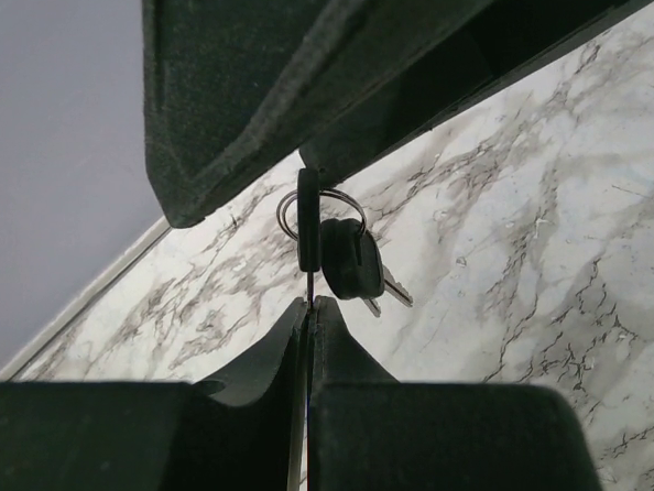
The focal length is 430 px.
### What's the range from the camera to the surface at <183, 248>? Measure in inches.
18.7 inches

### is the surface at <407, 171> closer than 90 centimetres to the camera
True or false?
true

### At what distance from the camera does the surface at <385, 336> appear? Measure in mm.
301 millimetres

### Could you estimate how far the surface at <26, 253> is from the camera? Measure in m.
0.493 metres

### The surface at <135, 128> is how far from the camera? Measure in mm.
472 millimetres

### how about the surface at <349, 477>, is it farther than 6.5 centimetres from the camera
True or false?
false

